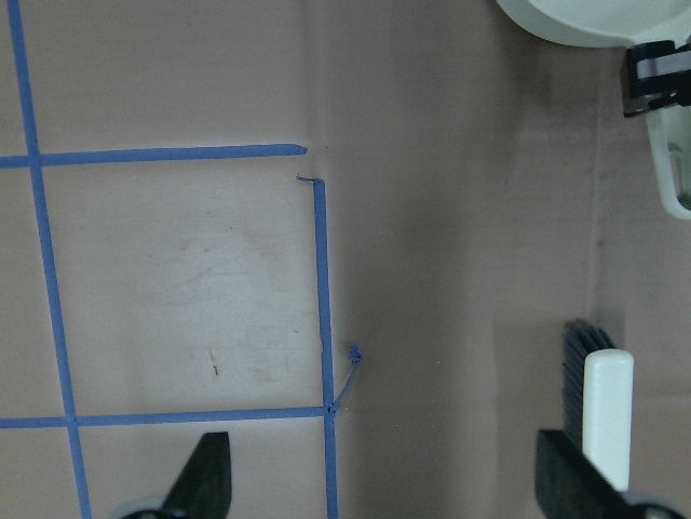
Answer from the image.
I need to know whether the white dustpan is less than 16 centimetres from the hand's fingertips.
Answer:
No
